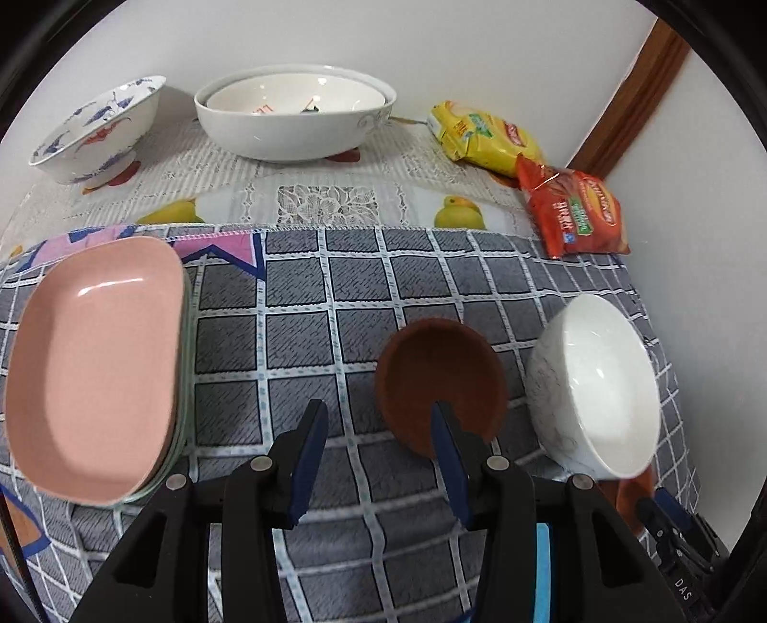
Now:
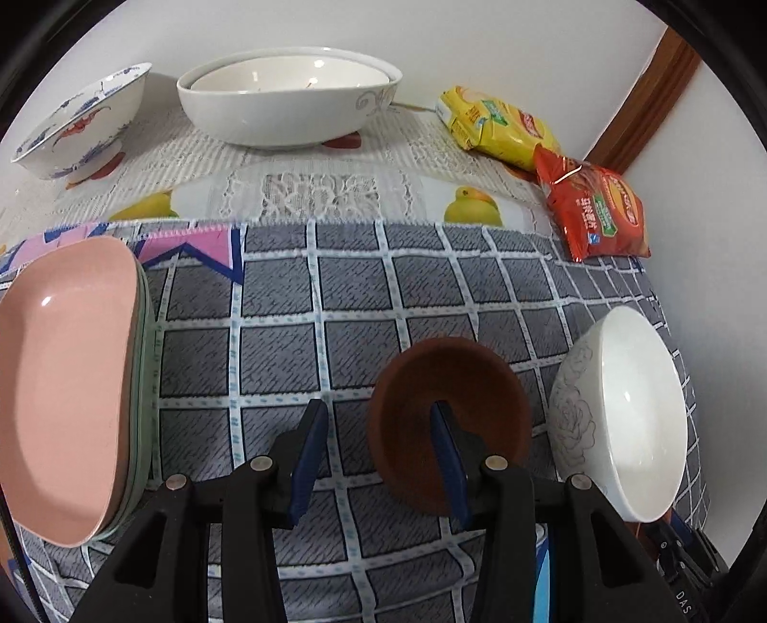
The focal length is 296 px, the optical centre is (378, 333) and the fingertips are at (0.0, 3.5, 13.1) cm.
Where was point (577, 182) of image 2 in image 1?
[554, 188]
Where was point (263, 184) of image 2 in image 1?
[278, 195]
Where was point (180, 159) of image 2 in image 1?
[197, 169]
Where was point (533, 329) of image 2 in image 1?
[512, 317]
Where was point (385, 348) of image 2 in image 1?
[386, 331]
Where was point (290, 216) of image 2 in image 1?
[303, 223]
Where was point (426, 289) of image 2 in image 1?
[419, 283]
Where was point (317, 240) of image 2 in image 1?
[327, 244]
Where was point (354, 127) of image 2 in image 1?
[355, 143]
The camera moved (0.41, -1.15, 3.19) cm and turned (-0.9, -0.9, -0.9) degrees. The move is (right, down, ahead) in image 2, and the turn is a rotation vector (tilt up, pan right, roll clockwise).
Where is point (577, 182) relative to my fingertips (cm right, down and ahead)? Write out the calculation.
In image 1: (554, 188)
Lens distortion: too large to triangulate
Estimated depth ≈ 19.8 cm
Right of the camera ≈ 18.2 cm
Down from the camera ≈ -13.8 cm
Offset = (right, down, depth) − fingertips = (18.2, -13.8, 19.8) − (0.0, 3.5, 13.1) = (18.2, -17.3, 6.7) cm
Would closing now pinch that exact spot? no
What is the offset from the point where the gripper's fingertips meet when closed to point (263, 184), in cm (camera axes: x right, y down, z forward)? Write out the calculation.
In image 1: (278, 195)
Lens distortion: too large to triangulate
Estimated depth ≈ 16.9 cm
Right of the camera ≈ -7.7 cm
Down from the camera ≈ -10.0 cm
Offset = (right, down, depth) − fingertips = (-7.7, -10.0, 16.9) − (0.0, 3.5, 13.1) = (-7.7, -13.5, 3.8) cm
Would closing now pinch that exact spot? no
